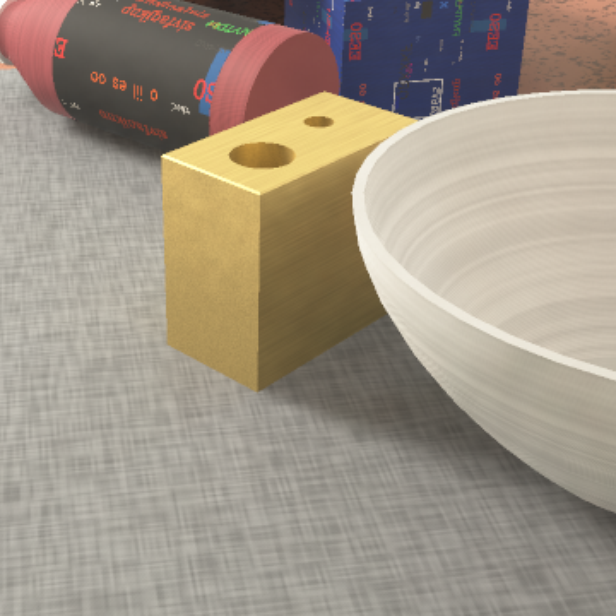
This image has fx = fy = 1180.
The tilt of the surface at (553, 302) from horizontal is 46°.
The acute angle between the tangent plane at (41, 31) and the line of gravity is 30°.
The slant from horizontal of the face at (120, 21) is 34°.
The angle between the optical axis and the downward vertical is 60°.
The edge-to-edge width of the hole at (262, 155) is 17 millimeters.
